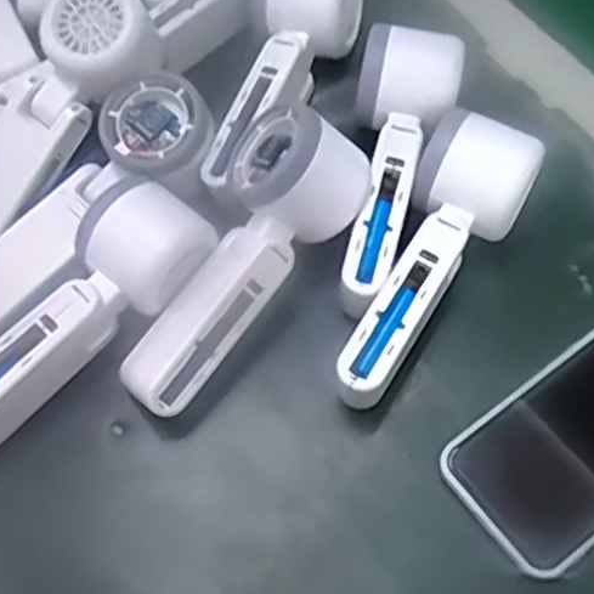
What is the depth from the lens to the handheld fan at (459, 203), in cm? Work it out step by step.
Edge pixels: (494, 120), (367, 409)
Physical span parallel to the image plane ≈ 16.0 cm
Apparent span = √((494 - 367)² + (409 - 120)²) = 316 px
Focal length ≈ 820 px
Depth = focal length × physical span / apparent span = 820 × 16.0 / 316 = 41.5 cm
